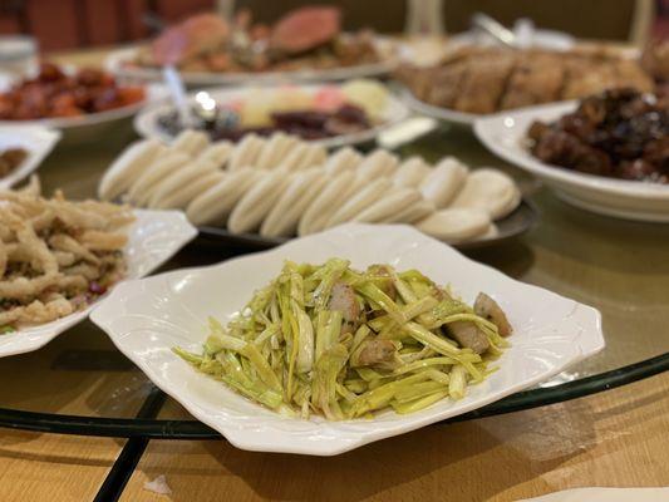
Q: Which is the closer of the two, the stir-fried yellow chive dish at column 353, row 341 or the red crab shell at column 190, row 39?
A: The stir-fried yellow chive dish, by the look of it.
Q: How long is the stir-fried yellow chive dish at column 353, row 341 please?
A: close to 7.6 in
